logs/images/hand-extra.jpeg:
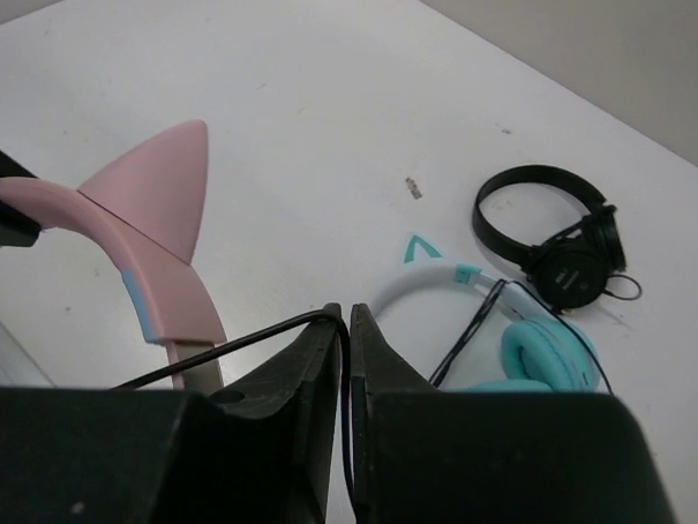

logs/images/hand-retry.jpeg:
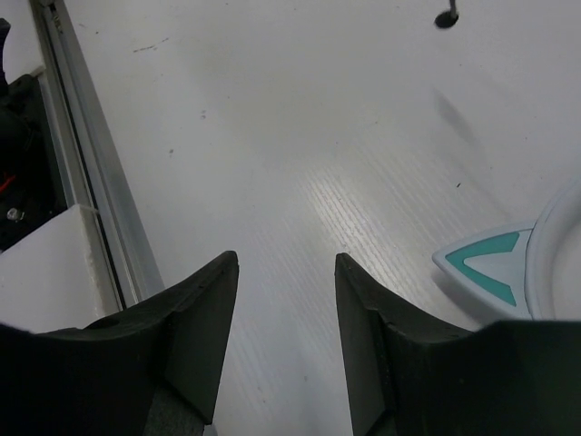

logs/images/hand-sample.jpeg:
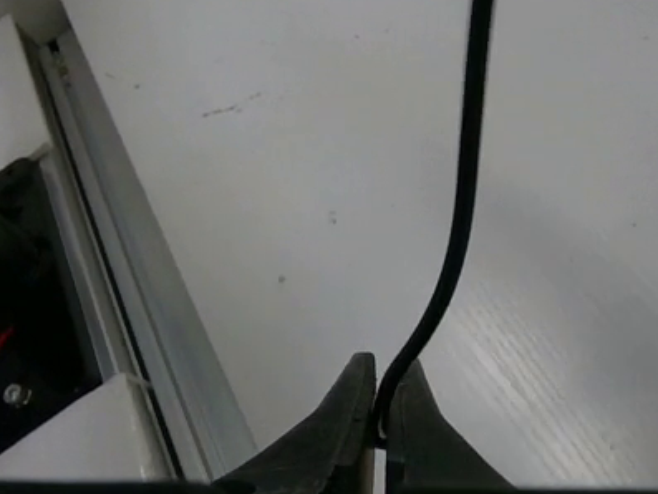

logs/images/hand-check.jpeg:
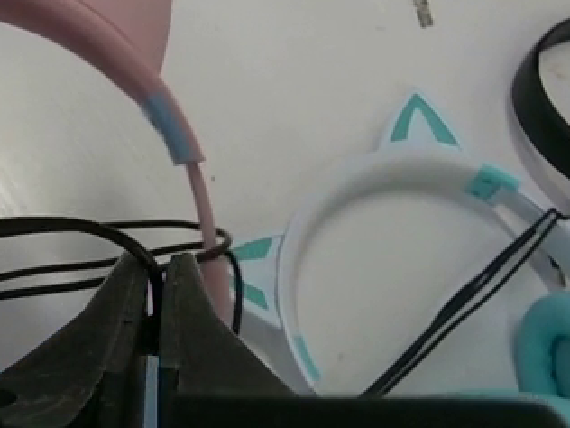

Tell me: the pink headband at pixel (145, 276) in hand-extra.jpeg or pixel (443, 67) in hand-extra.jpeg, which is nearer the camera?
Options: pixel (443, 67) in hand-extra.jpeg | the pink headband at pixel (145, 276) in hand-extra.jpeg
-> the pink headband at pixel (145, 276) in hand-extra.jpeg
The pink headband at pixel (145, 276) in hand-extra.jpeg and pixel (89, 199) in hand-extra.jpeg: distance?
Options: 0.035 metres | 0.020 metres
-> 0.035 metres
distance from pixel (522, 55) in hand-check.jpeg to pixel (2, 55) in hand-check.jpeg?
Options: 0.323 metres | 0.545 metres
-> 0.323 metres
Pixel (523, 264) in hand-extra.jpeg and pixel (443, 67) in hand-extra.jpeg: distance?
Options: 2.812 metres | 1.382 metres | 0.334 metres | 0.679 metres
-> 0.334 metres
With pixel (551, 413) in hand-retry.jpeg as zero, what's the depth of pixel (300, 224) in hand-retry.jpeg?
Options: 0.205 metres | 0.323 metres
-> 0.205 metres
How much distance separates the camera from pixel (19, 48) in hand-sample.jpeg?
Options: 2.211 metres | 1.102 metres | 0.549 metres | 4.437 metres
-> 0.549 metres
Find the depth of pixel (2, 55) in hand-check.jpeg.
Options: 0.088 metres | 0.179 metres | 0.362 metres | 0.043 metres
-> 0.362 metres
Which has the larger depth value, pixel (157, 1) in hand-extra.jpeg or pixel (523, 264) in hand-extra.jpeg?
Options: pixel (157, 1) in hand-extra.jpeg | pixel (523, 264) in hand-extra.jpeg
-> pixel (157, 1) in hand-extra.jpeg
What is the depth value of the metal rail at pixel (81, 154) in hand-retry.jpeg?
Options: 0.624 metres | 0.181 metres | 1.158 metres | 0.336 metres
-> 0.336 metres
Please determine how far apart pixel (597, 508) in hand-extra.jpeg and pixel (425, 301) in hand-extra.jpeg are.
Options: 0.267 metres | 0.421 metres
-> 0.421 metres
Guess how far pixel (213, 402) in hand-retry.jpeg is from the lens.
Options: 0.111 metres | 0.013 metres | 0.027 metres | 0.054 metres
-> 0.111 metres
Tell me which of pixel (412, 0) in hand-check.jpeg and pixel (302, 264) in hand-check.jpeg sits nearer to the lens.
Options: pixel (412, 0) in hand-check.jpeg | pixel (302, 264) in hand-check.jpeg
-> pixel (302, 264) in hand-check.jpeg
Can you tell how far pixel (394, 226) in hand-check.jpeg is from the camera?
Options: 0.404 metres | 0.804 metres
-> 0.404 metres
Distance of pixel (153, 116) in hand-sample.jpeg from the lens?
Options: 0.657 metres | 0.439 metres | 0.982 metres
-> 0.439 metres
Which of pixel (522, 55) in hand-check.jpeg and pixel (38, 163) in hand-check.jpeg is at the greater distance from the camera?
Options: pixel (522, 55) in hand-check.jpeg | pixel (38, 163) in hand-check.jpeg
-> pixel (522, 55) in hand-check.jpeg
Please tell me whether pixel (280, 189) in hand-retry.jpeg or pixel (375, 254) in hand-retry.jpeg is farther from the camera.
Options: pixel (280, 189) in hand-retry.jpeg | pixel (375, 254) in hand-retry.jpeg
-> pixel (280, 189) in hand-retry.jpeg
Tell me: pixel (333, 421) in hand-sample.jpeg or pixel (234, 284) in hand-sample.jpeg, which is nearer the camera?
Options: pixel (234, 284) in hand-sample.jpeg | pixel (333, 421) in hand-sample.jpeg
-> pixel (333, 421) in hand-sample.jpeg
